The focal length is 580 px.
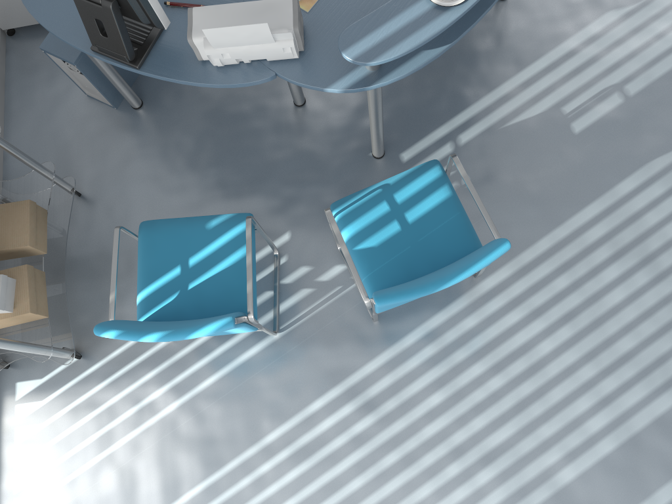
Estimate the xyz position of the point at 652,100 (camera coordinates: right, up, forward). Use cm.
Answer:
(149, 71, 273)

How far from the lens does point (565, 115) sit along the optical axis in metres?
2.75

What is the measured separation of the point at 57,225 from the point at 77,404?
32.7 inches

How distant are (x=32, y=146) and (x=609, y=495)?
312 cm

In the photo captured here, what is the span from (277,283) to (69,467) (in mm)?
1211

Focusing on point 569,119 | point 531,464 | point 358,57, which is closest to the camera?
point 358,57

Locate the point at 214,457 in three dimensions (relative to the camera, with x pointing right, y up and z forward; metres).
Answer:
(-0.52, -0.88, 2.51)

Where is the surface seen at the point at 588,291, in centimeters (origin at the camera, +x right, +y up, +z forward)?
(110, -17, 254)

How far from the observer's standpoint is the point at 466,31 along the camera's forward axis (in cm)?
207

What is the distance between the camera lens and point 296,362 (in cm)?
258

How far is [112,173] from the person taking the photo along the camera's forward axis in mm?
2902

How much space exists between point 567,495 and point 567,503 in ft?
0.09

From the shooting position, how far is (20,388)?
2668mm

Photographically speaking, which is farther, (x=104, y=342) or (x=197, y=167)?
(x=197, y=167)

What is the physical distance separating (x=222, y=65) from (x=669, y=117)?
2052 mm

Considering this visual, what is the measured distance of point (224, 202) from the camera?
110 inches

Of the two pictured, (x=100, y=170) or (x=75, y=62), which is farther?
(x=100, y=170)

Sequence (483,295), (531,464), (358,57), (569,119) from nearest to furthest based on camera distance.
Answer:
(358,57) < (531,464) < (483,295) < (569,119)

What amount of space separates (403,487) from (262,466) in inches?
23.5

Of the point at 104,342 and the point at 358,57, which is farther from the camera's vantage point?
the point at 104,342

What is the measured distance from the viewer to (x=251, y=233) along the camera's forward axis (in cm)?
217

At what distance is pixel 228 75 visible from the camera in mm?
2108

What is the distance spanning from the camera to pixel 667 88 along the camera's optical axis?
8.98 feet
